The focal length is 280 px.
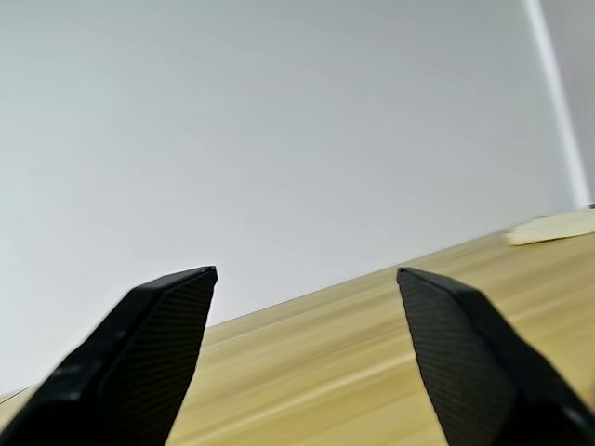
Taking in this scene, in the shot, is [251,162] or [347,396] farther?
[251,162]

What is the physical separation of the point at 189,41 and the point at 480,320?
0.696m

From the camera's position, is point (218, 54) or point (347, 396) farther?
point (218, 54)

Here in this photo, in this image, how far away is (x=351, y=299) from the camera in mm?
501

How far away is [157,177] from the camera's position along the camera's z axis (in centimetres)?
56.0

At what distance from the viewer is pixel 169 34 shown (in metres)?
0.554

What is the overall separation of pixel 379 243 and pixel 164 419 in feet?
1.974

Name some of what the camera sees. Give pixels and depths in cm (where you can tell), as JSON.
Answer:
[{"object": "scrap", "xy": [553, 226]}, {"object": "white wall", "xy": [280, 122], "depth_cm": 58.1}]

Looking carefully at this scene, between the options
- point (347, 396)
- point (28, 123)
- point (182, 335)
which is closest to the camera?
point (182, 335)

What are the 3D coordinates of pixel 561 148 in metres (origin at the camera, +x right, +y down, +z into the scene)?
(0.624, -0.224, 0.674)

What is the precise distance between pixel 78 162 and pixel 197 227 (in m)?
0.256

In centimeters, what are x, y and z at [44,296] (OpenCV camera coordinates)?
(-50.8, 11.0, 54.9)

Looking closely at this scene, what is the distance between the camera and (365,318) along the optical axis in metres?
0.408

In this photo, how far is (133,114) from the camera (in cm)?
55.3

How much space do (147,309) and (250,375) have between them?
33.0cm

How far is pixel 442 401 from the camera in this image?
0.239 ft

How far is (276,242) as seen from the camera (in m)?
0.595

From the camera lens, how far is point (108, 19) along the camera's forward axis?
545mm
